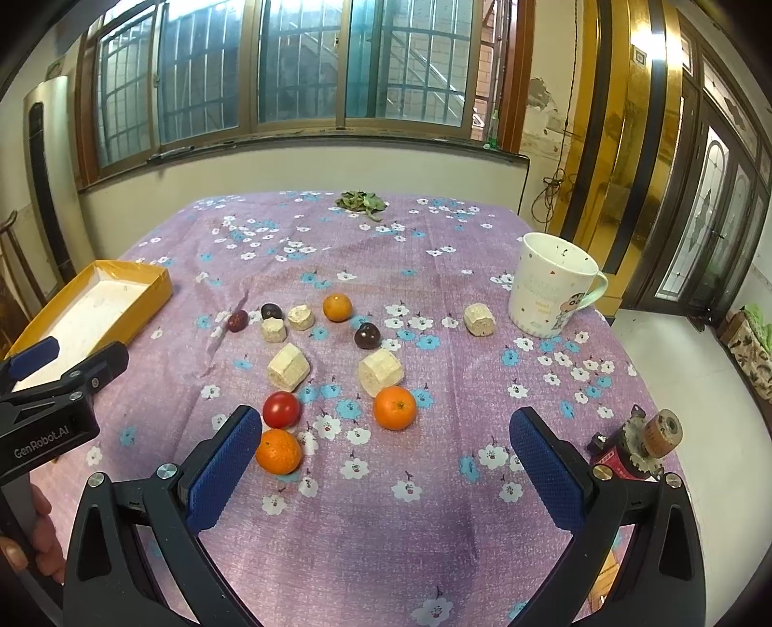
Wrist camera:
**Question:** One statement says the white mug is right of the image centre; another says it is left. Which should be rejected, the second or the first?
**Answer:** The second

**Question:** If a slot were cut just big enough for the orange at (395, 403) to pass through lying flat, could the white mug also pass through it?
**Answer:** No

**Question:** Which edge should a side-to-side scan start from, left or right, if the white mug is meant to come ahead of the orange at (395, 403)?
**Answer:** Right

**Question:** Zoomed in at the bottom of this image and scrolling up, which of the white mug or the orange at (395, 403) comes into view first?
**Answer:** The orange

**Question:** When resizing the outline of the white mug to match the orange at (395, 403), would a scale factor below 1 be an error?
**Answer:** No

**Question:** If the image were displayed upside down on a monitor, which of the red tomato at (280, 408) or the white mug would a viewer see further down the screen?
**Answer:** The white mug

